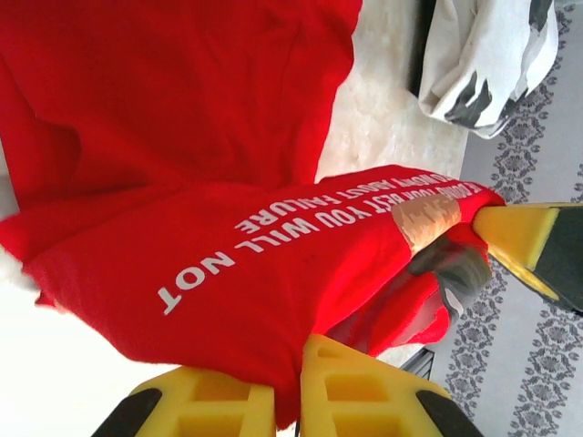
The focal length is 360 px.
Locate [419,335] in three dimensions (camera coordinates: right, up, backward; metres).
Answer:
(0.052, -0.044, -0.137)

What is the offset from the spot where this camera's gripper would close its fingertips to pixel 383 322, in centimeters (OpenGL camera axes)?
(3.2, 0.0, -2.7)

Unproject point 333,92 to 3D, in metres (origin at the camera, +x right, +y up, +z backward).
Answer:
(0.041, 0.111, -0.307)

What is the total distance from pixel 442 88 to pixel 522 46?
0.153m

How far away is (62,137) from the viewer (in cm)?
16.9

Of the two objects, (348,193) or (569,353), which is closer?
(348,193)

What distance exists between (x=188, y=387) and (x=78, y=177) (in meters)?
0.148

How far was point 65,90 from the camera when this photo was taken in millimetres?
163

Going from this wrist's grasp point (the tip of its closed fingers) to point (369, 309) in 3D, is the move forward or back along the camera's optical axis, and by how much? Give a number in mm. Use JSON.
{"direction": "forward", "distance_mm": 31}

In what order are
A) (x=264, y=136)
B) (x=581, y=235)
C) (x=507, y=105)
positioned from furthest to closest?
(x=507, y=105) → (x=264, y=136) → (x=581, y=235)

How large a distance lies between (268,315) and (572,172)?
74.6 cm

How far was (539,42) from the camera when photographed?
1.541 ft

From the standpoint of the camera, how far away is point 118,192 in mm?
184

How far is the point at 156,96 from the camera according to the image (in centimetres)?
19.6

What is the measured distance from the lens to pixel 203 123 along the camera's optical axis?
0.222 m

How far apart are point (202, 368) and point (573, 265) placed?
0.202 meters

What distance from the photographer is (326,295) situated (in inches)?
3.46

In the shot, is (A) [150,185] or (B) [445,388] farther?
(B) [445,388]

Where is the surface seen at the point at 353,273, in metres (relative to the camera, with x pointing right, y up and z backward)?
(0.020, -0.015, -0.103)

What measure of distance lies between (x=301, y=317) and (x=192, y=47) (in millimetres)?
189

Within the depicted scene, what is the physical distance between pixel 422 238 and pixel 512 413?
31.13 inches

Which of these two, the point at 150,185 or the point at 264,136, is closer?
the point at 150,185

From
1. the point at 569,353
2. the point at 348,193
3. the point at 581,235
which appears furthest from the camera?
the point at 569,353

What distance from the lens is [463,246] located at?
0.564ft

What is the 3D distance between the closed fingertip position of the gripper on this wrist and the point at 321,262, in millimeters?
25

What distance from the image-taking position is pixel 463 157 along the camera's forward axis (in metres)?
0.659

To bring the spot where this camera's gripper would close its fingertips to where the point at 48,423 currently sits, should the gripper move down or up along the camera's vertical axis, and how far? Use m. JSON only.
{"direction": "down", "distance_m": 0.081}
